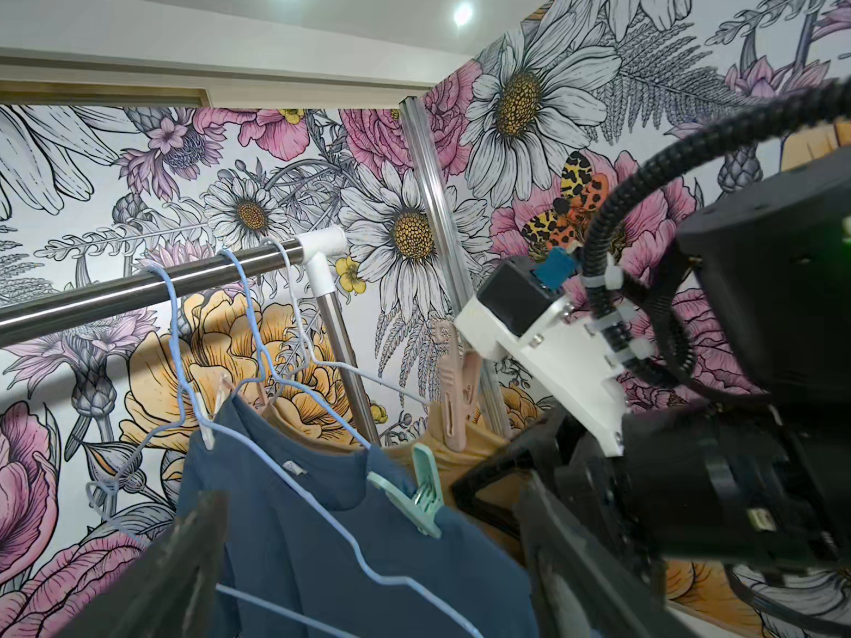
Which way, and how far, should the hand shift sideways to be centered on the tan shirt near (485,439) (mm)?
Right by 65 millimeters.
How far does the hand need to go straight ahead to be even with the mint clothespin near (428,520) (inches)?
2.8 inches.
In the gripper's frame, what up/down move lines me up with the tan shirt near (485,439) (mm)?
Down by 80 millimeters.
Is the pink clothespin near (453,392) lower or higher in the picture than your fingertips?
Higher.
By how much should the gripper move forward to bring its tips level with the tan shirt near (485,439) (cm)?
9.8 centimeters.
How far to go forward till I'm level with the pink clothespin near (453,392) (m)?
0.112 meters.
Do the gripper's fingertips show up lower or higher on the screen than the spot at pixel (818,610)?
Higher.
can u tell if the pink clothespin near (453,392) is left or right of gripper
Right.
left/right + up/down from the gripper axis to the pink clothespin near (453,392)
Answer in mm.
Right by 46 millimeters / down by 58 millimeters.
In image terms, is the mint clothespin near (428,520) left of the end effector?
No.
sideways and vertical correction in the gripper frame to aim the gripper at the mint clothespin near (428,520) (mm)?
Right by 29 millimeters / down by 109 millimeters.
